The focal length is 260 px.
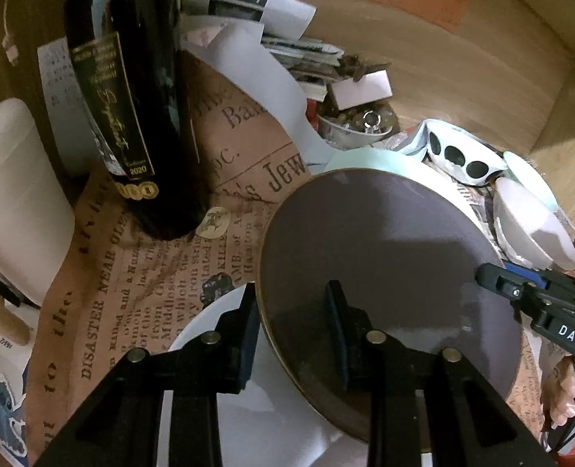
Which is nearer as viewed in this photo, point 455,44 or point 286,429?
point 286,429

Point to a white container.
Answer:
[8,196]

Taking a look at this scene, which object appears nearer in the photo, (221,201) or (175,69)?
(175,69)

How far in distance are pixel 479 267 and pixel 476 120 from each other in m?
0.335

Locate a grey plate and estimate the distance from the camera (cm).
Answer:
(382, 254), 16.6 cm

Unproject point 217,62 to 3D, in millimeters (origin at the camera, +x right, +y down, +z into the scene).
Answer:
(-53, -124, 151)

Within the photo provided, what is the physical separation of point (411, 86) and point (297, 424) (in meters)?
0.417

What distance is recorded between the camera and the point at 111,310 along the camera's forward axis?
154 mm

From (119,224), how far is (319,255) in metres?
0.174

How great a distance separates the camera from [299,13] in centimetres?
14.5

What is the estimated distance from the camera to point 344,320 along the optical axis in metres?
0.094

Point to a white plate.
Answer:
(198, 329)

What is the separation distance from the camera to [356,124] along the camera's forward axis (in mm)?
264

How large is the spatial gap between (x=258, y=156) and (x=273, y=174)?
19 mm

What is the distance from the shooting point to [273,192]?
0.210m

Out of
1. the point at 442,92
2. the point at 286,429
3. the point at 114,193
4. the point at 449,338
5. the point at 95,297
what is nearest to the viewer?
the point at 286,429

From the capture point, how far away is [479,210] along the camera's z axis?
0.272 metres

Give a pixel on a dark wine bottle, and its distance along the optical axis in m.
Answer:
(128, 79), 0.095 m

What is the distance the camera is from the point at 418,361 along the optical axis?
70mm

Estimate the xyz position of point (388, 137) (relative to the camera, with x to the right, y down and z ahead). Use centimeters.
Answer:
(12.5, -11.8, 28.3)

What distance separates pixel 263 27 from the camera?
0.149 metres
